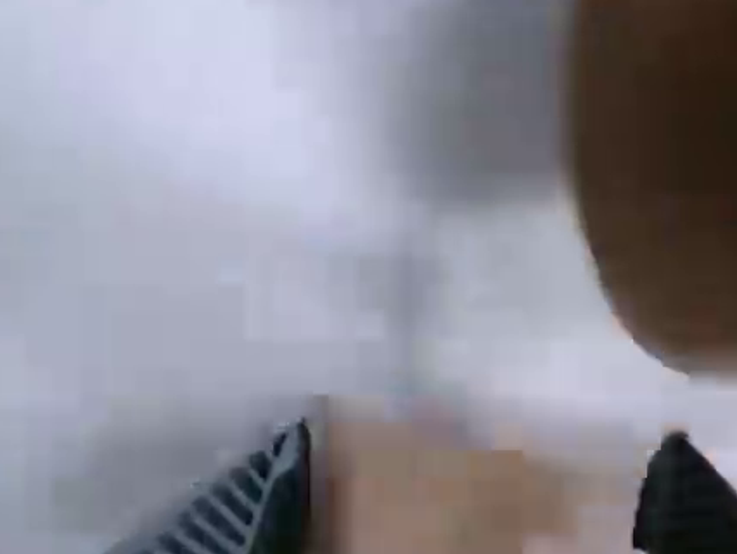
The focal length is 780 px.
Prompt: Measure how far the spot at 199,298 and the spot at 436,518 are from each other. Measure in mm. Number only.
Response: 77

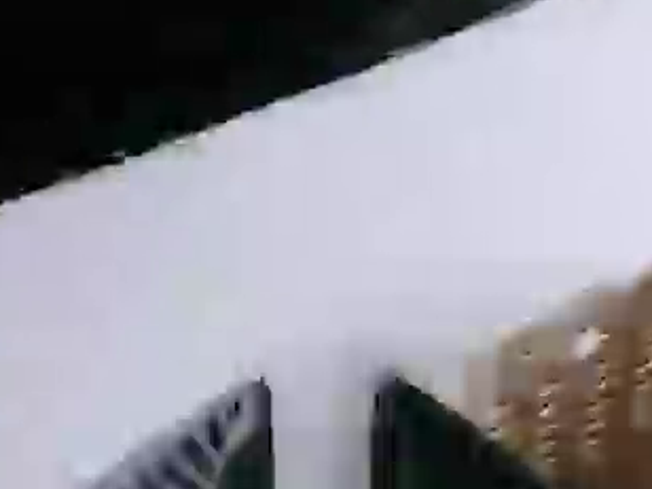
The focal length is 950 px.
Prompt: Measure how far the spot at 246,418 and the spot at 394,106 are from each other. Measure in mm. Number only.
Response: 345

